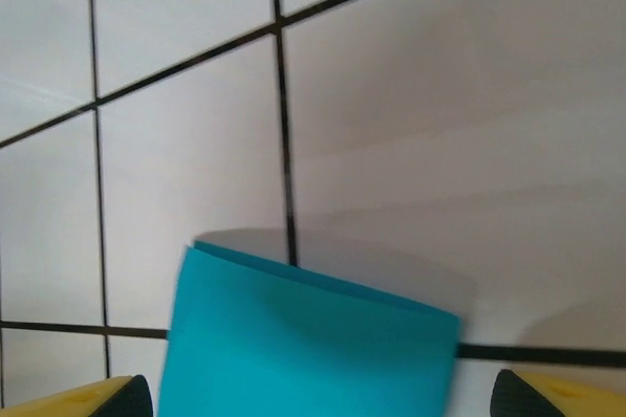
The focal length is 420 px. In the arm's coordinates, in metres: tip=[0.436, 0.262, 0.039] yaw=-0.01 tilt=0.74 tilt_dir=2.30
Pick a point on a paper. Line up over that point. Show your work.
Paper: at (302, 375)
Going straight down, the gripper lands at: (365, 373)
Error right in the image ≈ -0.020 m
Error up in the image ≈ -0.002 m
Image right, in the arm's axes = (cos(yaw), sin(yaw)) = (cos(-0.01), sin(-0.01)) = (1.000, -0.010)
Image up, in the arm's axes = (-sin(yaw), cos(yaw)) = (0.010, 1.000)
Move = error right · image right + error up · image up = -0.020 · (1.000, -0.010) + (-0.002) · (0.010, 1.000) = (-0.020, -0.002) m
Target = tip + move = (0.436, 0.262) + (-0.020, -0.002) = (0.416, 0.260) m
Length of the move = √((-0.020)² + (-0.002)²) = 0.02010 m
Lined up to begin with (within 0.02 m)? 0.02010 ≥ 0.02, so no
